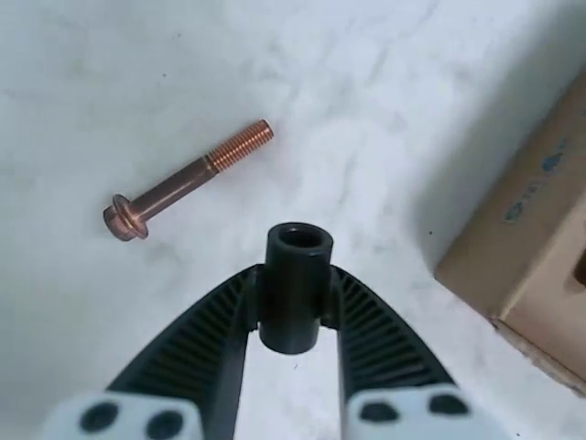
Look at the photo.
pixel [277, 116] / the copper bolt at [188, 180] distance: 0.045 metres
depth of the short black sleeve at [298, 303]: 0.123 metres
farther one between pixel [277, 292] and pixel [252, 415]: Pixel [252, 415]
